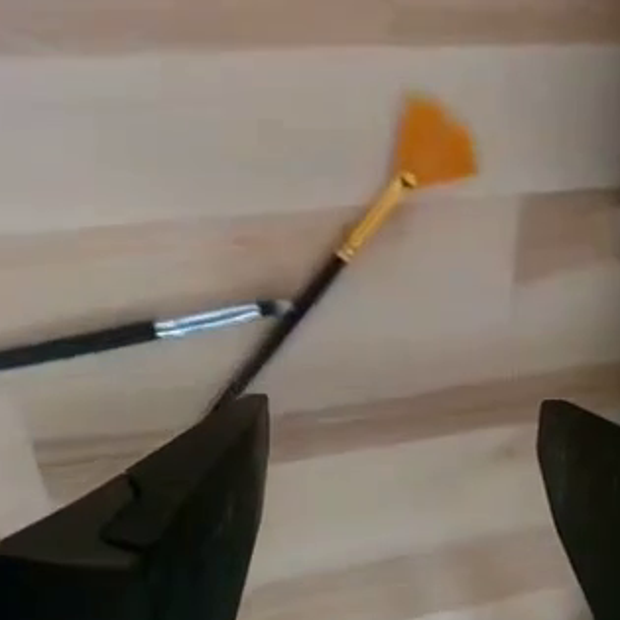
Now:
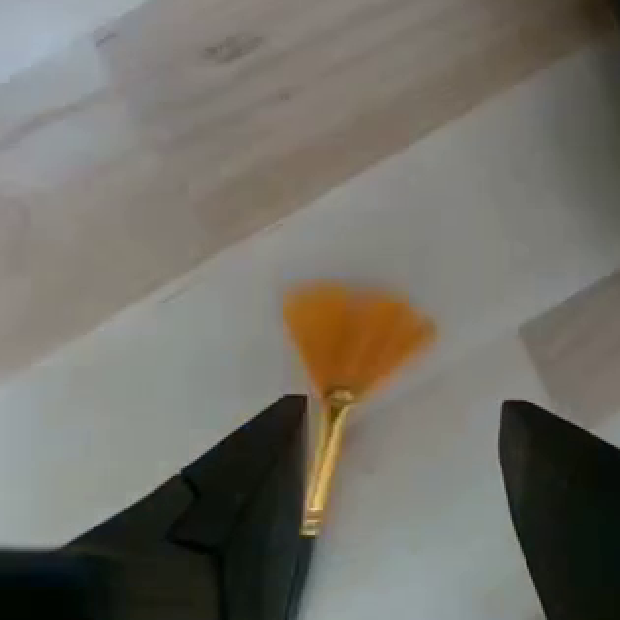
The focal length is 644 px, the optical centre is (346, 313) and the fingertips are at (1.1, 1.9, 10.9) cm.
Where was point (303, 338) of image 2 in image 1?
[403, 128]
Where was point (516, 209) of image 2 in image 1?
[556, 120]
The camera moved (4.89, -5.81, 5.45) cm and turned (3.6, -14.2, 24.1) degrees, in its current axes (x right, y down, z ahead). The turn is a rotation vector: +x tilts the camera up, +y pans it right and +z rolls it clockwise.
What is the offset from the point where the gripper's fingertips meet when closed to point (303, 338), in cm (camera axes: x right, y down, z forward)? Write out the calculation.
In image 1: (403, 128)
Lens distortion: small
With the camera's turn undone = (403, 128) rotated by (-3.6, 14.2, -24.1) degrees = (487, 123)
Parallax in y = 123 - 338 = -215 px
Pixels from centre = 123 - 313 = -190 px
Depth = (focal length · move down - pixels from centre · move ahead) / parallax = (644 · (-5.81) - (-190) · 5.45) / (-215) = (-3741.64 - (-1035.5)) / (-215) = -2706.14 / (-215) = 12.6 cm
Right of the camera = (x - centre x) · depth / focal length = (303 - 346) · 12.6 / 644 = -0.8 cm
Down from the camera = (y - centre y) · depth / focal length = (338 - 313) · 12.6 / 644 = 0.5 cm
Offset = (right, down, depth) - fingertips = (-0.8, 0.5, 12.6) - (1.1, 1.9, 10.9) = (-1.9, -1.4, 1.7) cm
Between the fingers? no
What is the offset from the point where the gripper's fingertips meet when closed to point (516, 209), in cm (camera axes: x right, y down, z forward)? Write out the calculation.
In image 1: (556, 120)
Lens distortion: small
With the camera's turn undone = (556, 120) rotated by (-3.6, 14.2, -24.1) degrees = (638, 37)
Parallax in y = 37 - 209 = -172 px
Pixels from centre = 37 - 313 = -276 px
Depth = (focal length · move down - pixels from centre · move ahead) / parallax = (644 · (-5.81) - (-276) · 5.45) / (-172) = (-3741.64 - (-1504.2)) / (-172) = -2237.44 / (-172) = 13.0 cm
Right of the camera = (x - centre x) · depth / focal length = (516 - 346) · 13.0 / 644 = 3.4 cm
Down from the camera = (y - centre y) · depth / focal length = (209 - 313) · 13.0 / 644 = -2.1 cm
Offset = (right, down, depth) - fingertips = (3.4, -2.1, 13.0) - (1.1, 1.9, 10.9) = (2.3, -4.0, 2.1) cm
Between the fingers? no
